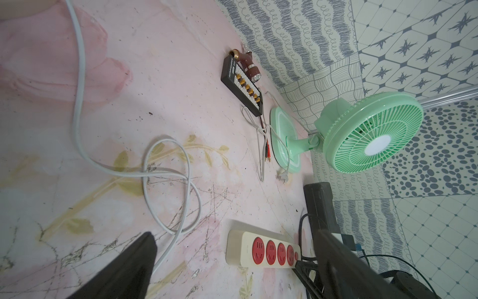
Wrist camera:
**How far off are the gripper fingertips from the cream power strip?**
Approx. 21.0 centimeters

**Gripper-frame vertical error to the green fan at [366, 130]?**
Down 5.2 centimeters

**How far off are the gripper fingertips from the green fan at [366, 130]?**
Approx. 41.0 centimeters

